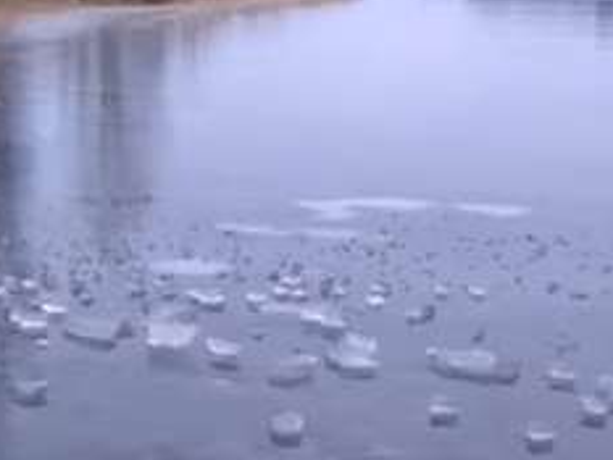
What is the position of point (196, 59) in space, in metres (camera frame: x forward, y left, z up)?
(27.67, 1.71, 2.66)

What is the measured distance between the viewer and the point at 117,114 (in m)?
17.8

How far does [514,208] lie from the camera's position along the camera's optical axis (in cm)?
1194

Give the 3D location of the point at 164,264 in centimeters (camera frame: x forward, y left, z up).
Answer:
(939, 75, -18)

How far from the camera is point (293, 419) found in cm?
621

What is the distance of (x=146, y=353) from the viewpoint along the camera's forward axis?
7.34 m

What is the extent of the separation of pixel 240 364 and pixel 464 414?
1.04 metres

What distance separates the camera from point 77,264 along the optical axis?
9.31 m

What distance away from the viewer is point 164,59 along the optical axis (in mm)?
27290

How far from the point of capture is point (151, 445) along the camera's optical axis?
6009mm

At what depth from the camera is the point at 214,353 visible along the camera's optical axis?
7296 mm

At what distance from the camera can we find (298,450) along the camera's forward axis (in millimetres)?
6017

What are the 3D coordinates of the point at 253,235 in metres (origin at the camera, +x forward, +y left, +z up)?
(10.46, 0.31, -0.03)
